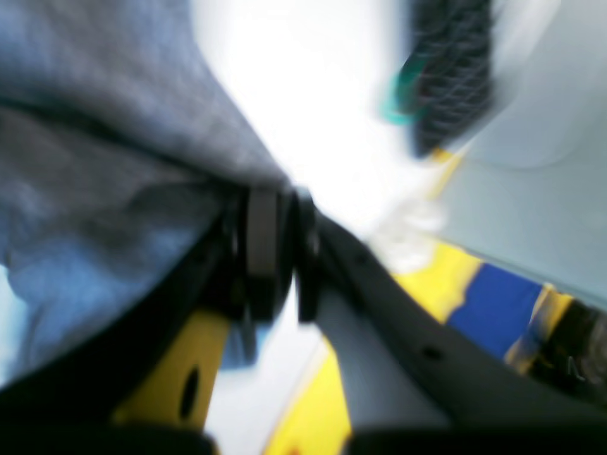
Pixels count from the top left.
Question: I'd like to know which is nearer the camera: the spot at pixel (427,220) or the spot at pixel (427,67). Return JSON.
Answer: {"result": "spot at pixel (427,67)"}

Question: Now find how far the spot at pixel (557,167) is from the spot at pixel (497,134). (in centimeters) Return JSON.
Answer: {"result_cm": 7.2}

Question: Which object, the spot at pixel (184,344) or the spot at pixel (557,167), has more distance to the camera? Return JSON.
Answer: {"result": "spot at pixel (557,167)"}

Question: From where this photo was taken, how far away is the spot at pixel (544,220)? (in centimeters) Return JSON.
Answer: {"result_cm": 38.7}

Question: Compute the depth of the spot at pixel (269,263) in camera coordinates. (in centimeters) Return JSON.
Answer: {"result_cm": 9.0}

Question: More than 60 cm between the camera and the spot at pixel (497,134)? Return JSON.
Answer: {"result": false}

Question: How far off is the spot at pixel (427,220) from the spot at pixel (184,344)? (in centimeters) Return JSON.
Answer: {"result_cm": 40.7}

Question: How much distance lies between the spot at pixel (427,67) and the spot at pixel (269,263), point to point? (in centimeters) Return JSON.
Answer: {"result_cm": 32.0}

